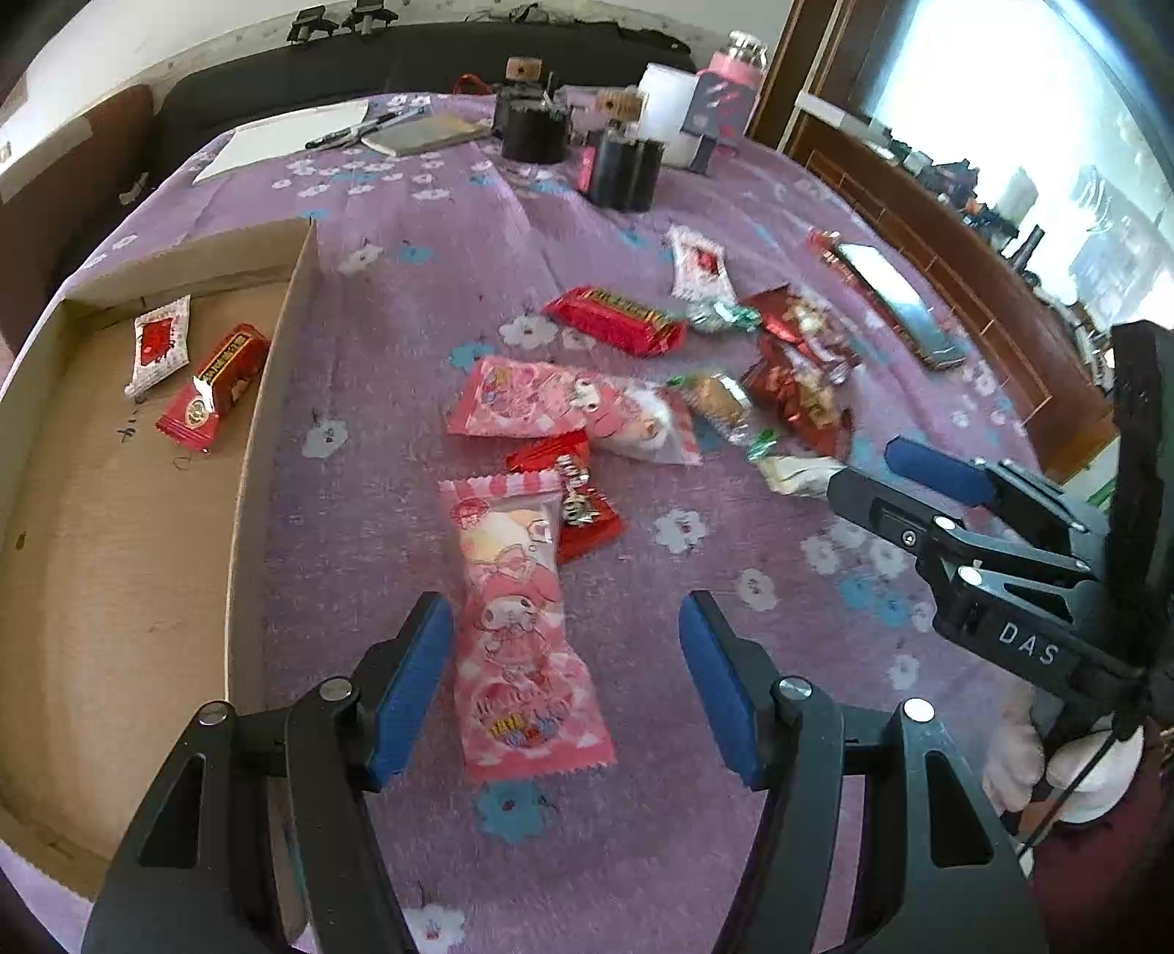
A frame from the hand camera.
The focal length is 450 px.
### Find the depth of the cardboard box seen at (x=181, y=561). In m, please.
0.12 m

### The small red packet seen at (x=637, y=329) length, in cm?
6 cm

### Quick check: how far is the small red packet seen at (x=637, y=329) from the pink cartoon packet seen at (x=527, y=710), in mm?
168 mm

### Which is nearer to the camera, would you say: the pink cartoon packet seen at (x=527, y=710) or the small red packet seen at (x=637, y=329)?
the pink cartoon packet

